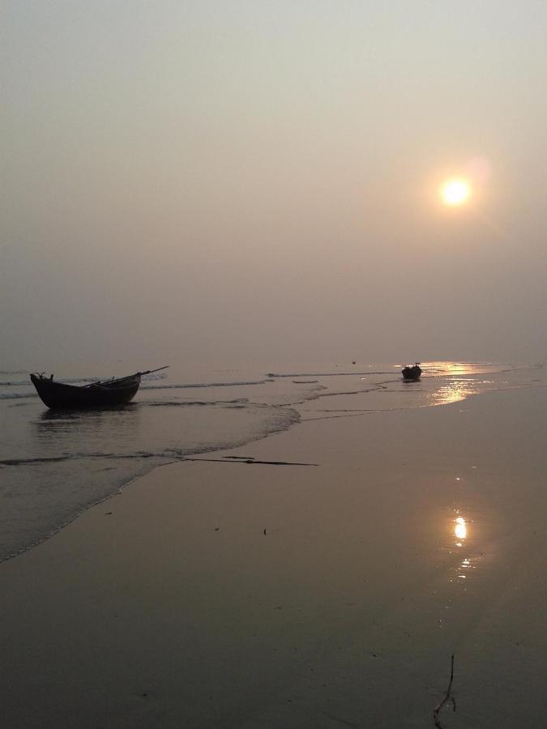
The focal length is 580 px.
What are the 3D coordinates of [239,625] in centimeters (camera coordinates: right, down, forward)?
(-24, 185, 408)

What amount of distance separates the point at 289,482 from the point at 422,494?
2.13 meters

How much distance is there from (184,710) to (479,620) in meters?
2.14

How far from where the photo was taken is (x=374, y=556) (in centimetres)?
547

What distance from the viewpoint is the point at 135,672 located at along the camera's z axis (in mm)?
3500

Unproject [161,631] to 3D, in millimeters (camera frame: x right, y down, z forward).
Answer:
(-782, 1867, 4031)

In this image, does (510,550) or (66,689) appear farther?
(510,550)

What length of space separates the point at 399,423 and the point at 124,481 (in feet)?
32.6

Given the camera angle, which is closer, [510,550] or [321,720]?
[321,720]

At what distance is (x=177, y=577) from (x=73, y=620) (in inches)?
40.4

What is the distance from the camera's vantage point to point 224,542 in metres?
6.02

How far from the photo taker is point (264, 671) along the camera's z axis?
347 centimetres

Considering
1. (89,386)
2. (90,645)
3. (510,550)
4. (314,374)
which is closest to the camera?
(90,645)

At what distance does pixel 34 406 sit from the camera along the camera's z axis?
2881 centimetres

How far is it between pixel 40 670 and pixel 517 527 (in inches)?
193

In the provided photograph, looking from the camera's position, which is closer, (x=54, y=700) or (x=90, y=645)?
(x=54, y=700)

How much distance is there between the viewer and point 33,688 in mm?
3354

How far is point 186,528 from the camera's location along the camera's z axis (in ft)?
21.6

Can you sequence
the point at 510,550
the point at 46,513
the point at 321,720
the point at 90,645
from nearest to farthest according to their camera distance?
the point at 321,720, the point at 90,645, the point at 510,550, the point at 46,513

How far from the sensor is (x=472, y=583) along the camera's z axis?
4.70 metres

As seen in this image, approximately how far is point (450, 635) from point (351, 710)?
3.55 feet

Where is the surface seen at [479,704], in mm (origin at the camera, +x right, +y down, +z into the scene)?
(1107, 1829, 3102)

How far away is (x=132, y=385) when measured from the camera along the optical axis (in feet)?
96.8
